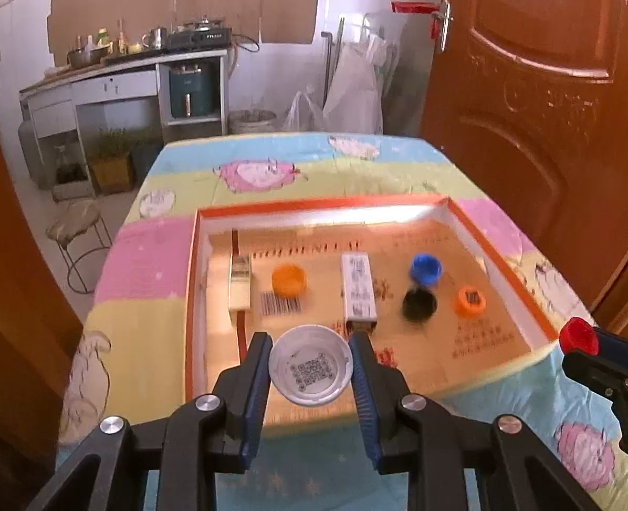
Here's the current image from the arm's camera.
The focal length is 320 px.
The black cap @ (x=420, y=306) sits 259 millimetres from the camera.
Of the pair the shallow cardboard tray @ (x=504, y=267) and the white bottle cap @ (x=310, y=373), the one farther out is the shallow cardboard tray.
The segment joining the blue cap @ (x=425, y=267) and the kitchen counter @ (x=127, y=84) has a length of 1613 millimetres.
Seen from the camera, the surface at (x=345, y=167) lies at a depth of 487 millimetres.
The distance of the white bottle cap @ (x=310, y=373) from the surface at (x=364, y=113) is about 1446 millimetres.
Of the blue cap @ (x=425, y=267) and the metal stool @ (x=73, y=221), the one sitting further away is the metal stool.
